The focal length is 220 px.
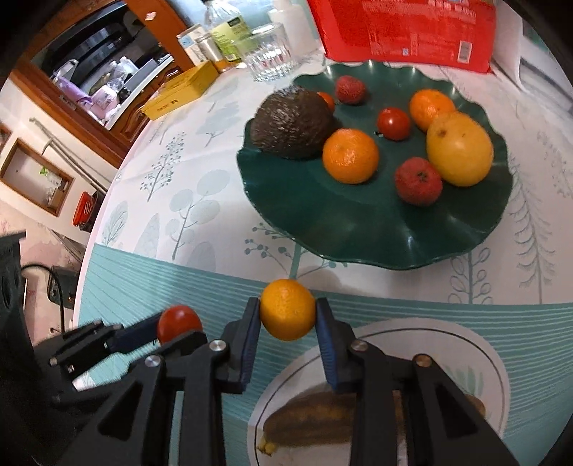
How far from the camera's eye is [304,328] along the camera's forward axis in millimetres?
107

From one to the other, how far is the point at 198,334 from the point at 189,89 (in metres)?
0.429

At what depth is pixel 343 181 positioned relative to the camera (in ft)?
0.467

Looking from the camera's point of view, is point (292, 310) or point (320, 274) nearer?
point (292, 310)

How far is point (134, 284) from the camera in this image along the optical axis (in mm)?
211

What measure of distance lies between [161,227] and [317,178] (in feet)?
0.591

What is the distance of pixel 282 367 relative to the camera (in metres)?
0.132

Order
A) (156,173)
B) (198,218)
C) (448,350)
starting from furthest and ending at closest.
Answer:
(156,173)
(198,218)
(448,350)

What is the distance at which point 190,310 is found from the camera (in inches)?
5.16

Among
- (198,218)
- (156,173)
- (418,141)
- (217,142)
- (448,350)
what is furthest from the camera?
(156,173)

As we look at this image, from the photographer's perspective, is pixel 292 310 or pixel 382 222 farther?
pixel 382 222

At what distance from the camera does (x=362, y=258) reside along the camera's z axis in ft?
0.377

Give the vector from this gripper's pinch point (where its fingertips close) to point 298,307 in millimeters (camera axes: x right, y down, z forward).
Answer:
(4, -6, -22)

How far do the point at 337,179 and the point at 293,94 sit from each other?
7.7cm

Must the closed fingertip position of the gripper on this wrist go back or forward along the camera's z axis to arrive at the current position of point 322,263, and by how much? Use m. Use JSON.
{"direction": "forward", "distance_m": 0.019}

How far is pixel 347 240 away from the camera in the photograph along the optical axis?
0.130m

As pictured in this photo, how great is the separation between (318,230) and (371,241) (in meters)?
0.034

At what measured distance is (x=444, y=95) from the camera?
0.383 feet

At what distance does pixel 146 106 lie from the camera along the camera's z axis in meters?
0.354

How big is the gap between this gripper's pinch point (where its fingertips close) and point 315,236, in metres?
0.046

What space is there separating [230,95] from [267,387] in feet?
1.259

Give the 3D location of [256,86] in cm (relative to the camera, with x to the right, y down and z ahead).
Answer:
(-4.7, -24.7, 27.1)

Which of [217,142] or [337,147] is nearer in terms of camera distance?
[337,147]

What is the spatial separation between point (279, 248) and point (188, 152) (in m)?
0.205

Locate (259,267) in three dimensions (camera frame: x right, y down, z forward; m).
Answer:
(-0.021, 0.016, 0.163)

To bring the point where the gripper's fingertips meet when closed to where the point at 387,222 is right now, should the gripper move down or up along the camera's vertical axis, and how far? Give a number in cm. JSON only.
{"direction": "up", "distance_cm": 5.3}

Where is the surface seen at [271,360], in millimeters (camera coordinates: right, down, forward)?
(-11, 78, 136)
